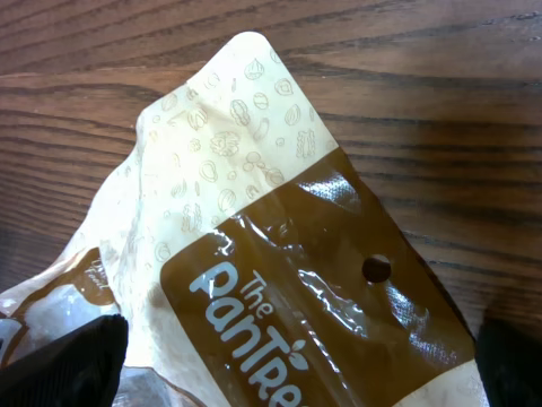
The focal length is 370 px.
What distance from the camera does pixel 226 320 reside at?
0.111 meters

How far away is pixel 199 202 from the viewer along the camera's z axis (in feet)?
0.366

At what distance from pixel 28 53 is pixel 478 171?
0.575 ft

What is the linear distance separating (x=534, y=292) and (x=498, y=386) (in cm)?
2.4

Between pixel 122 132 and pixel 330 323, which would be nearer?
pixel 330 323

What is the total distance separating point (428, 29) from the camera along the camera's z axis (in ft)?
0.278

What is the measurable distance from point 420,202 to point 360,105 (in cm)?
3.0

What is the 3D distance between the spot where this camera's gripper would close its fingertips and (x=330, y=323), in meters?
0.012

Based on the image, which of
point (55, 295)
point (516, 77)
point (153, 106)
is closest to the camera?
point (516, 77)

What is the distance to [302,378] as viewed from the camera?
10.6 cm

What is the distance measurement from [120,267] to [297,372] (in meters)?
0.073

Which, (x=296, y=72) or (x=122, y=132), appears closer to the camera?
(x=296, y=72)

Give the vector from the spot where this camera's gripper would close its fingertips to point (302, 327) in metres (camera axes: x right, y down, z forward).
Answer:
(0.001, 0.001, 0.010)

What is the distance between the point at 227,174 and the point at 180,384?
0.069 metres

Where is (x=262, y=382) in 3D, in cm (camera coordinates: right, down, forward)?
(-0.2, 5.3, 10.9)

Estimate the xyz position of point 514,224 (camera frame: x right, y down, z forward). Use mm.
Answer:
(59, 5, 84)

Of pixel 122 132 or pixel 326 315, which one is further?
pixel 122 132

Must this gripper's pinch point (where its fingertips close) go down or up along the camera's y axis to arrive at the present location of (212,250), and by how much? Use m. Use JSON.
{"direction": "up", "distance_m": 0.021}

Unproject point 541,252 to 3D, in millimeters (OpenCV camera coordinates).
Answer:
(65, 12, 82)

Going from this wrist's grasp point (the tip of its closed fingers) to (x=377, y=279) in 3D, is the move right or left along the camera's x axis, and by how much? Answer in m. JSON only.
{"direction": "right", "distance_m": 0.021}

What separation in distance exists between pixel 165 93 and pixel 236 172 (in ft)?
0.141

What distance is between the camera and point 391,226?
0.098 meters

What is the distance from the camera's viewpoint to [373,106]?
95 mm

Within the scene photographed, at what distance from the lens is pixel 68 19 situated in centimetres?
14.3

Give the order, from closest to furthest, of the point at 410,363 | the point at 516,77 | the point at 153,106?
the point at 516,77 → the point at 410,363 → the point at 153,106

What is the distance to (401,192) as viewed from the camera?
3.77 inches

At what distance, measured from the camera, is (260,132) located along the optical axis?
0.350 feet
